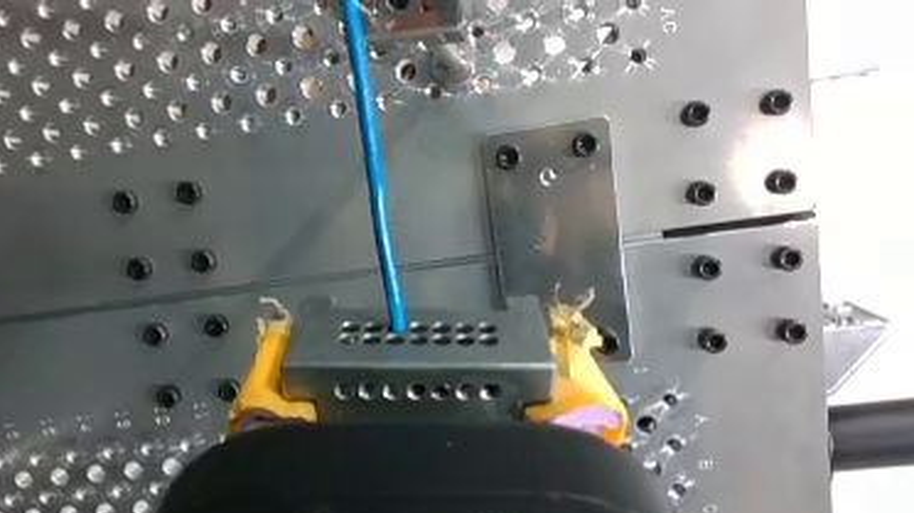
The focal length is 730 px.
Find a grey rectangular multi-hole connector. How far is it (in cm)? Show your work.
Pixel: (465, 369)
Opposite edges: (283, 373), (551, 356)
Apparent size = sqrt((551 - 283)**2 + (373 - 356)**2) = 269 px
Real size ~ 4.3 cm
Distance from the camera = focal length * real size / apparent size = 730 * 4.3 / 269 = 11.7 cm
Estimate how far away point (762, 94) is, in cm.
28.6
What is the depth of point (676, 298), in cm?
30.5
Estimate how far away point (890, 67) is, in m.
0.294
